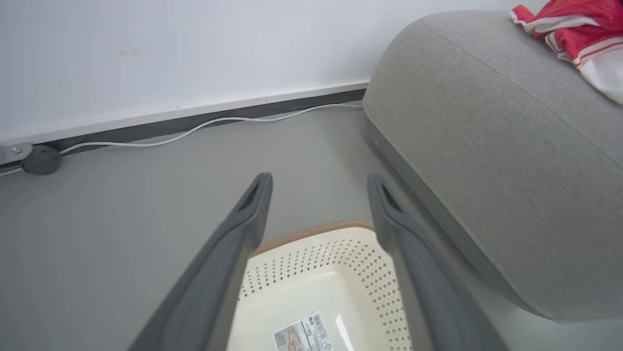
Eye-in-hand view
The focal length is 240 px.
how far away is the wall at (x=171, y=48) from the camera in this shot 16.4 in
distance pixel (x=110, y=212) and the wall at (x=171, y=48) 12.2 in
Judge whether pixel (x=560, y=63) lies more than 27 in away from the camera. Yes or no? no
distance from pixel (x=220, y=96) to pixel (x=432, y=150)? 17.7 in
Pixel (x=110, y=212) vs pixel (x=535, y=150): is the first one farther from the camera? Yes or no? yes
